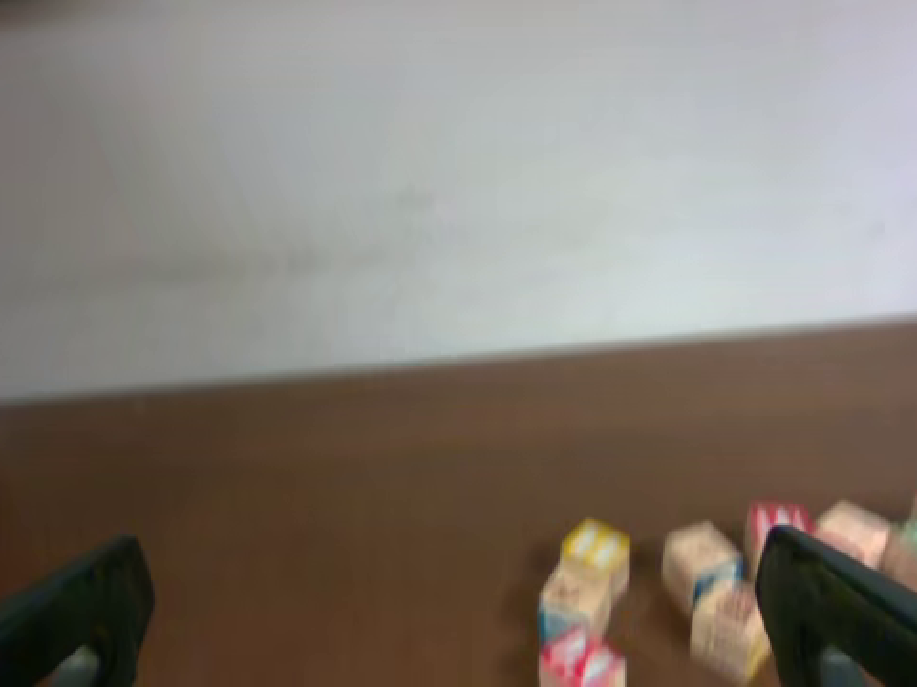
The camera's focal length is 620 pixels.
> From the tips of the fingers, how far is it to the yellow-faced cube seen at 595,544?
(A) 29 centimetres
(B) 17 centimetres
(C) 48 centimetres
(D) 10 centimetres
A
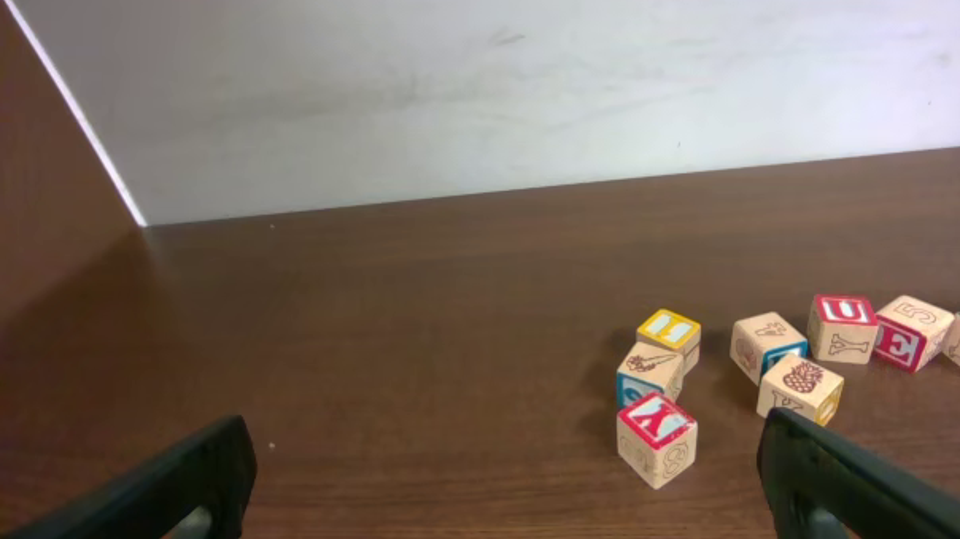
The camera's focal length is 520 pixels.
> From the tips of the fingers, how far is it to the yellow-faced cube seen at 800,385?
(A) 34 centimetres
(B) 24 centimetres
B
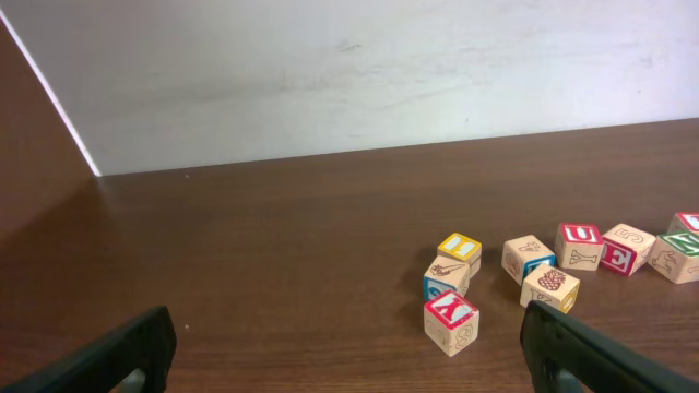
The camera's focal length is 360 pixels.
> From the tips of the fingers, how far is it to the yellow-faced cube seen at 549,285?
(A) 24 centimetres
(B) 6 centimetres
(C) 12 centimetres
A
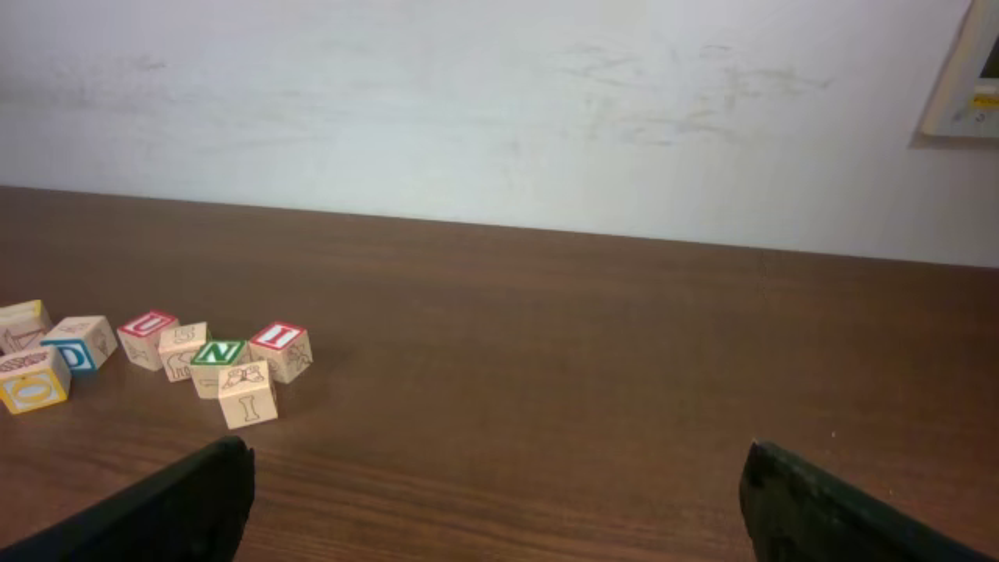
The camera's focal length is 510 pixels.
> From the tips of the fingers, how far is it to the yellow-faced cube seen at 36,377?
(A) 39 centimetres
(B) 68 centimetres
A
